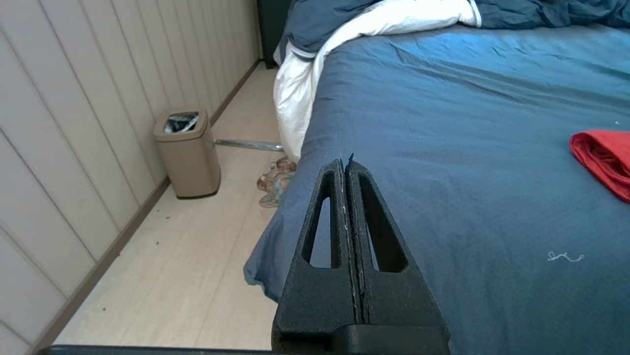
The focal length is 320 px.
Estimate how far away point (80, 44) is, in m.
0.83
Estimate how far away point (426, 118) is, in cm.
51.8
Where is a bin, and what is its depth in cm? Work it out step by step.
Pixel: (187, 147)
Edge pixels: (177, 108), (197, 197)
Size in the image = sqrt((197 - 177)^2 + (197 - 108)^2) = 91 px
Actual size ≈ 32.9 cm
Distance from the camera = focal length * actual size / size in the image = 320 * 32.9 / 91 = 115.7 cm
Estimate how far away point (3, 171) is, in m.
0.69
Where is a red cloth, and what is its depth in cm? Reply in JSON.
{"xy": [600, 147], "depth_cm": 41.5}
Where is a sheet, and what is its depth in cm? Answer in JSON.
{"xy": [456, 105], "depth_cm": 55.6}
